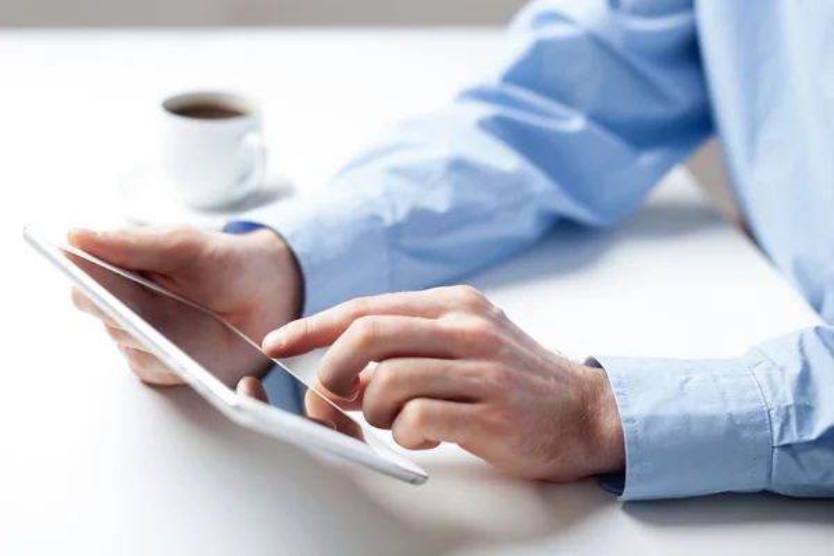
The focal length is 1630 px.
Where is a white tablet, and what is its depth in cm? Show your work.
Pixel: (207, 374)
Edges: (24, 235), (421, 483)
Span in pixels = sqrt((421 - 24)^2 + (483 - 235)^2) = 468 px
Real span: about 22.8 cm
Distance = focal length * real span / span in pixels = 1630 * 22.8 / 468 = 79.4 cm
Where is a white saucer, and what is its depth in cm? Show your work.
Pixel: (171, 207)
Edges: (114, 199), (289, 195)
Span in pixels = sqrt((289 - 114)^2 + (199 - 195)^2) = 175 px
Real span: about 12.1 cm
Distance = focal length * real span / span in pixels = 1630 * 12.1 / 175 = 112.7 cm
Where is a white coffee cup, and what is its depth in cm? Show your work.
Pixel: (213, 148)
Edges: (198, 93), (228, 205)
Span in pixels = sqrt((228 - 198)^2 + (205 - 93)^2) = 116 px
Real span: about 7.9 cm
Distance = focal length * real span / span in pixels = 1630 * 7.9 / 116 = 111.0 cm
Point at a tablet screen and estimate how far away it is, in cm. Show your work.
Pixel: (217, 344)
Edges: (64, 249), (364, 438)
Span in pixels = sqrt((364 - 64)^2 + (438 - 249)^2) = 355 px
Real span: about 19.0 cm
Distance = focal length * real span / span in pixels = 1630 * 19.0 / 355 = 87.2 cm
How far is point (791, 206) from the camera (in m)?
1.108
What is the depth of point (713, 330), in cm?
100.2
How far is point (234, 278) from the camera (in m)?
0.946
